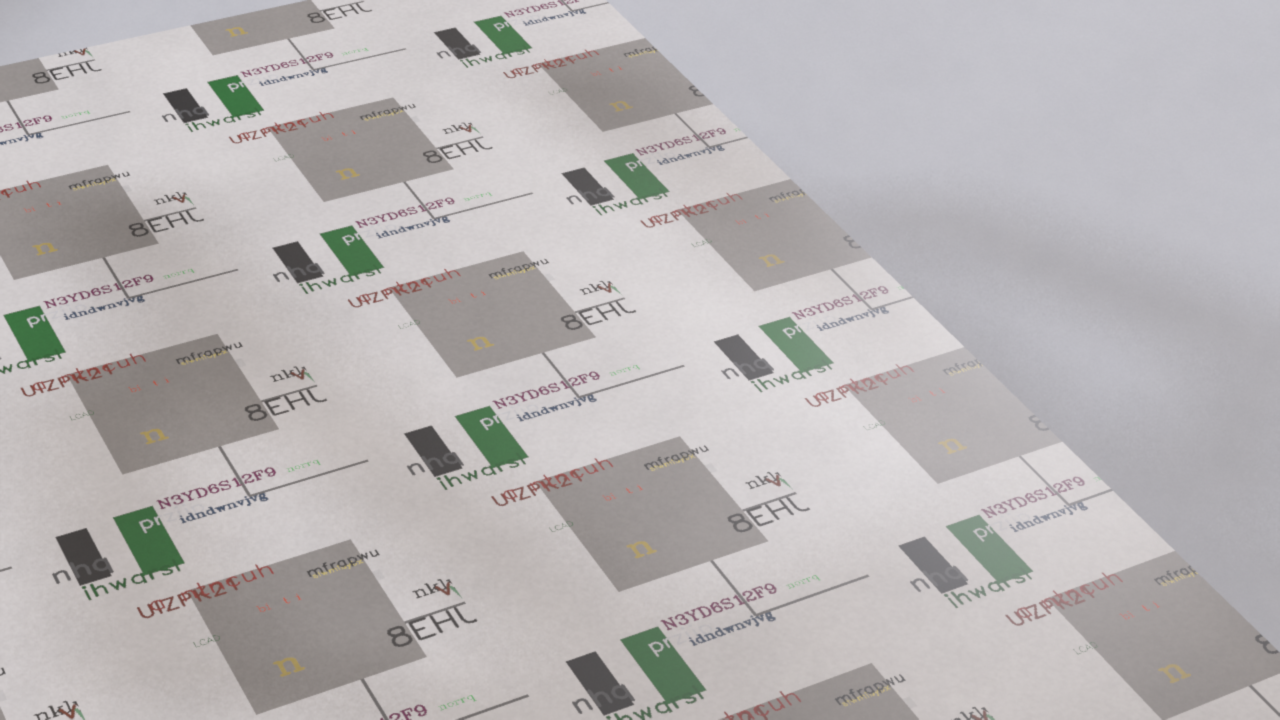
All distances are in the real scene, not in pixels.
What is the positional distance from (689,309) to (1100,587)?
8.0 centimetres

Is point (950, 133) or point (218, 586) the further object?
point (950, 133)

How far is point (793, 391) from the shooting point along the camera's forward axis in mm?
350

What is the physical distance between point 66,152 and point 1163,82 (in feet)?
0.653

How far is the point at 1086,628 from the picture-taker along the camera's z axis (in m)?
0.313

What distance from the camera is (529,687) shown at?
0.985ft

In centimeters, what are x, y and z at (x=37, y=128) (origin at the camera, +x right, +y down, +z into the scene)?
(-10.0, -3.8, 39.8)

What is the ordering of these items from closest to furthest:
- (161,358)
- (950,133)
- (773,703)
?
(773,703), (161,358), (950,133)

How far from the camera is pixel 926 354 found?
359 millimetres

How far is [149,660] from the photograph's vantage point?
0.989 ft

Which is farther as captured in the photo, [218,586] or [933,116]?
[933,116]

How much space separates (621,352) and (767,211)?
45mm

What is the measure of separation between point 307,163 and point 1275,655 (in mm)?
174

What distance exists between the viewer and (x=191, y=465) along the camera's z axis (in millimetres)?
331

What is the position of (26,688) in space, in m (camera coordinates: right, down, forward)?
(-0.076, 0.041, 0.297)

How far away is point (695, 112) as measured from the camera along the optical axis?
41.0 centimetres

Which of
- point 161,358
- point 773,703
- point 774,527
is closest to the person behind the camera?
point 773,703

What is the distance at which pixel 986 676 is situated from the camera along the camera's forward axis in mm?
305

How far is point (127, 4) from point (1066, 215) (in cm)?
18.0

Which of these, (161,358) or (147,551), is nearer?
(147,551)

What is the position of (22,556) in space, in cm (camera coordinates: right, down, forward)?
(-8.1, 2.6, 31.5)

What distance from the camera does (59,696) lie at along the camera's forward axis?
29.6 cm

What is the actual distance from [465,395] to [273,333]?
1.27 inches
